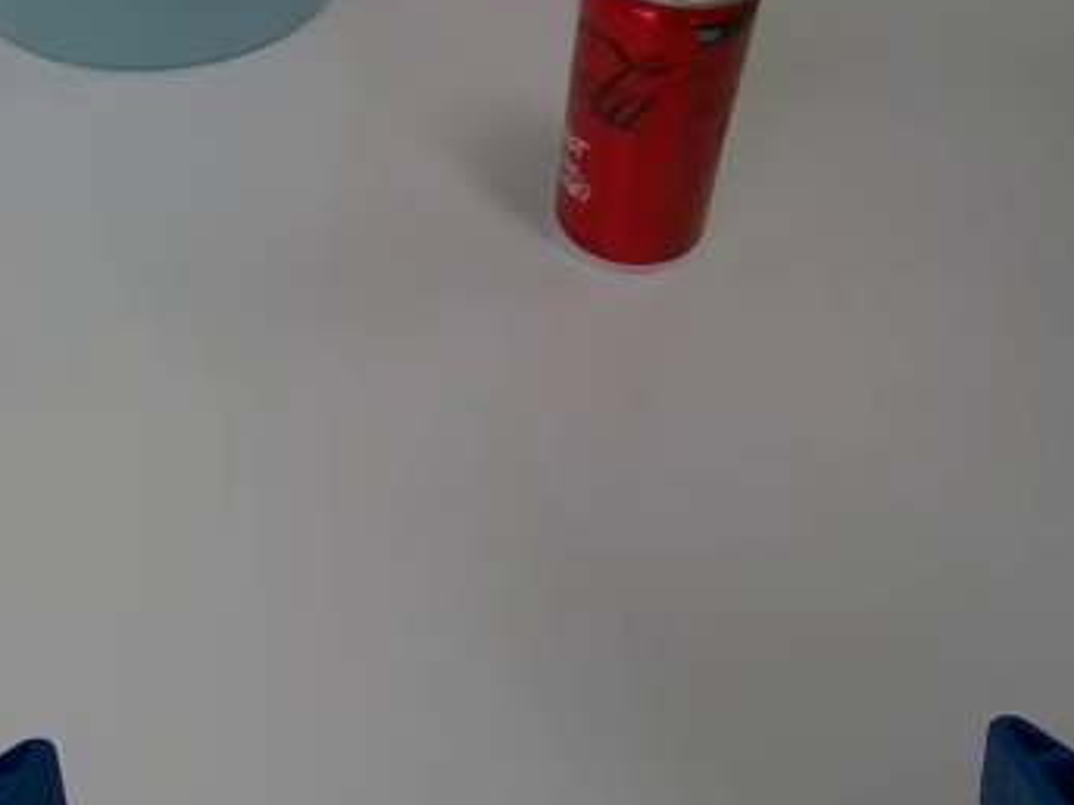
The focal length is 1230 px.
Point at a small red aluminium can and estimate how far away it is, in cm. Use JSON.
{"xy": [666, 20], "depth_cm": 33.8}
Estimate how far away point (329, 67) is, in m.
0.481
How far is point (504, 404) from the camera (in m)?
0.368
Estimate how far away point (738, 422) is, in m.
0.369
